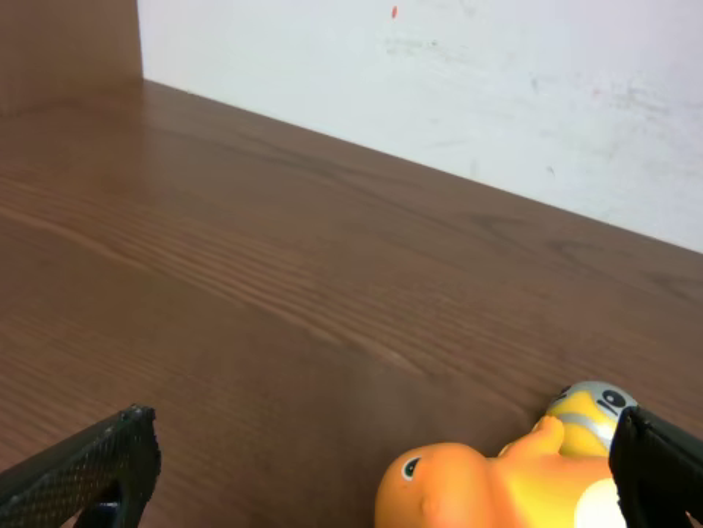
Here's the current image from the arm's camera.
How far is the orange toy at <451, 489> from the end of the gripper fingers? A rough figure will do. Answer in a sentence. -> The orange toy at <451, 489> sits 12 centimetres from the gripper's fingertips.
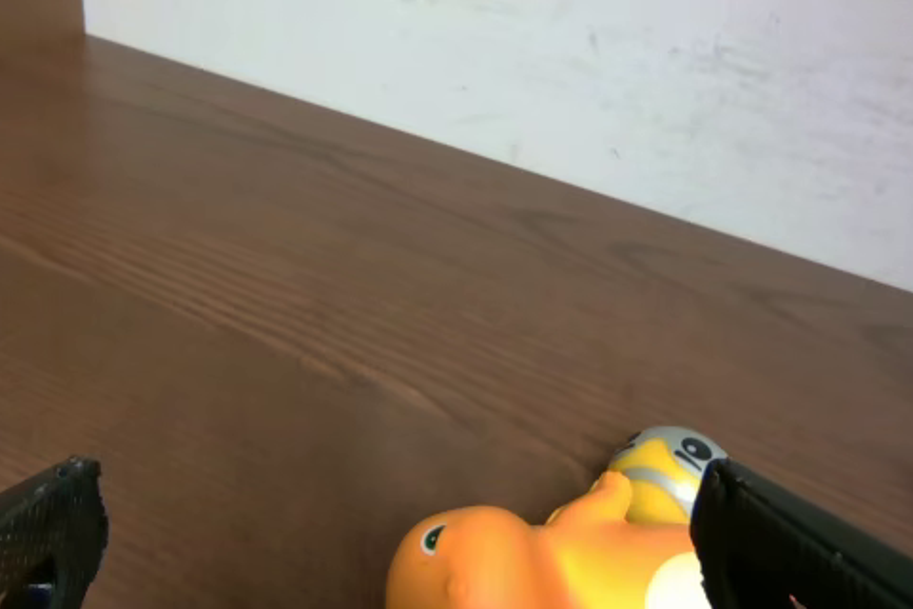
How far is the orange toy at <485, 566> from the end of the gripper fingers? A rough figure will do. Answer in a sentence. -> The orange toy at <485, 566> sits 12 centimetres from the gripper's fingertips.
